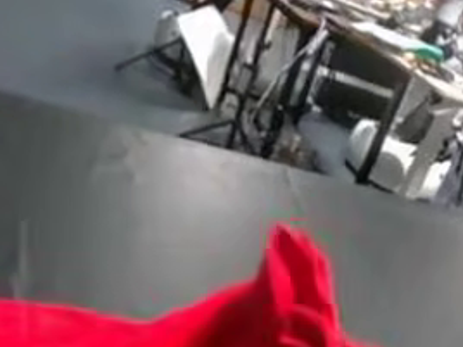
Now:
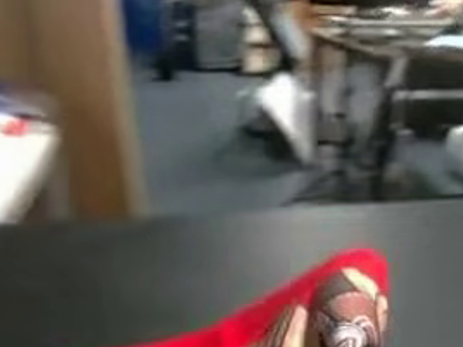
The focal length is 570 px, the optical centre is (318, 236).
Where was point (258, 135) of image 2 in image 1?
[168, 61]
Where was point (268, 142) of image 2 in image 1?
[176, 72]
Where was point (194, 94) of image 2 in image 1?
out of view
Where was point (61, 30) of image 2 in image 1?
out of view
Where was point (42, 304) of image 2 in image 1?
out of view
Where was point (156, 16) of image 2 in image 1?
out of view
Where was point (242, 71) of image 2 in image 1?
out of view
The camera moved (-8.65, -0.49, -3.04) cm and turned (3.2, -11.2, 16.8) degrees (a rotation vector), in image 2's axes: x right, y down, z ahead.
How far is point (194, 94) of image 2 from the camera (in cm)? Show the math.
In image 1: out of view, so can't triangulate
Depth by eye ≈ 496.1 cm
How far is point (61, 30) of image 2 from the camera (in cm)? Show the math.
In image 1: out of view, so can't triangulate
Depth by eye ≈ 108.5 cm
